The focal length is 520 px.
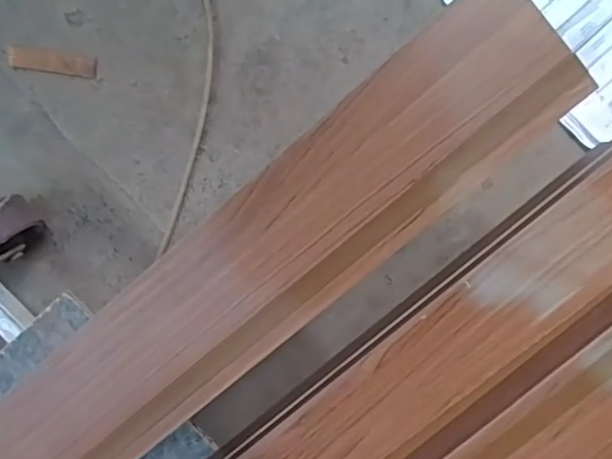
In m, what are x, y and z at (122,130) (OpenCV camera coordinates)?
(-0.261, -0.140, 0.740)

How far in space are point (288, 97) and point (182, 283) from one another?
371 mm

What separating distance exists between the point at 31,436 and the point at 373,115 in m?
0.426

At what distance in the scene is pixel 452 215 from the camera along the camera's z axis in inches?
28.86

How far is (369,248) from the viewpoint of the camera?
17.50 inches

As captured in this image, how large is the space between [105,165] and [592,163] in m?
0.613

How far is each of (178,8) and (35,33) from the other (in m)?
0.210

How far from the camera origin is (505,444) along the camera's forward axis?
46.8 cm

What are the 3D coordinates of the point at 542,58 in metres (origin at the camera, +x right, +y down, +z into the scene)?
(0.183, -0.132, 0.410)

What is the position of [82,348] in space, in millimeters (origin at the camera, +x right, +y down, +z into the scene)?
(-196, 105, 454)

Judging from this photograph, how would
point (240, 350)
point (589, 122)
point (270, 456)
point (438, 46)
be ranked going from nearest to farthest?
point (438, 46)
point (240, 350)
point (270, 456)
point (589, 122)

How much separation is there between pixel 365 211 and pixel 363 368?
15.6 cm

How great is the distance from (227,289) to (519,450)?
11.60 inches

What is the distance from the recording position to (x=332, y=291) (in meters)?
0.454

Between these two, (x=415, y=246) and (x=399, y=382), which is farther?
(x=415, y=246)

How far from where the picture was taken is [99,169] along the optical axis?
2.473 feet

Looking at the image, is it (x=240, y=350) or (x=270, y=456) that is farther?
(x=270, y=456)

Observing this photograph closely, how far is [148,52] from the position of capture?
722 millimetres

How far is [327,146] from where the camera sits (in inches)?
16.86

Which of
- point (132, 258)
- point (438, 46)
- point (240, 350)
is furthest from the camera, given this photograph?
point (132, 258)

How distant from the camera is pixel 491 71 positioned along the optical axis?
414mm

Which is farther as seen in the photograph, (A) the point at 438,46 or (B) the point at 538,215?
(B) the point at 538,215

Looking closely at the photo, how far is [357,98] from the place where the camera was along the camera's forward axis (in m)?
0.422
